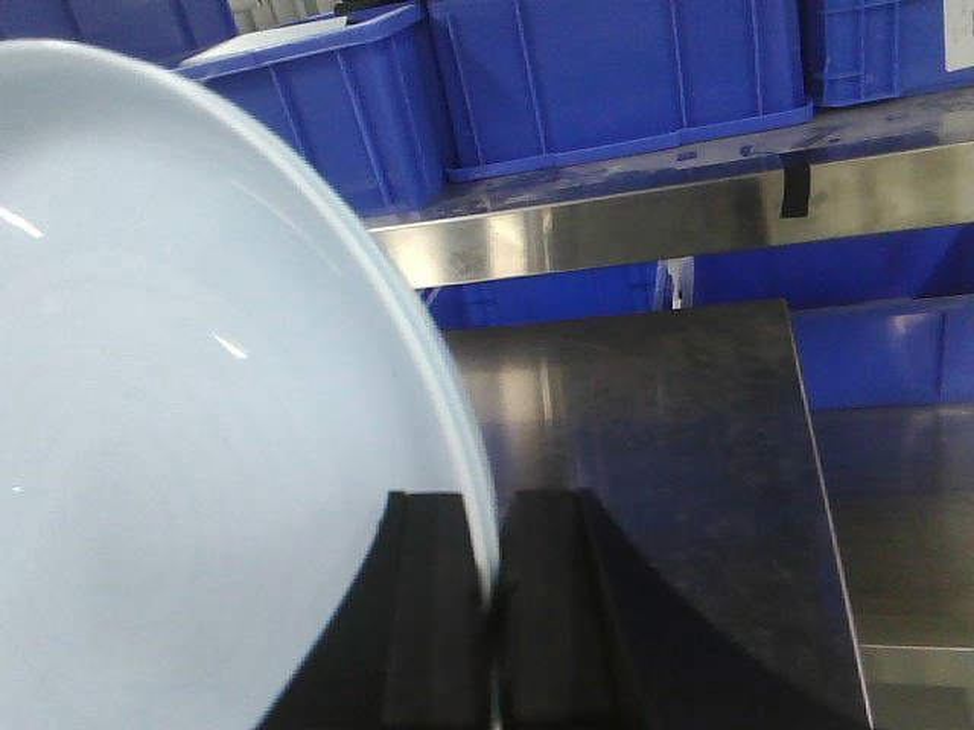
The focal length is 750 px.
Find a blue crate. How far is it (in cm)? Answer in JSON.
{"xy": [556, 82], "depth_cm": 71.8}
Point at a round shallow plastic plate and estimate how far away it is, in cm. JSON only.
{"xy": [224, 376], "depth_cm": 15.8}
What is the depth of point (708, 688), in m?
0.069
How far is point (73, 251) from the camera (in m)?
0.158
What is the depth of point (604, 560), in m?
0.094
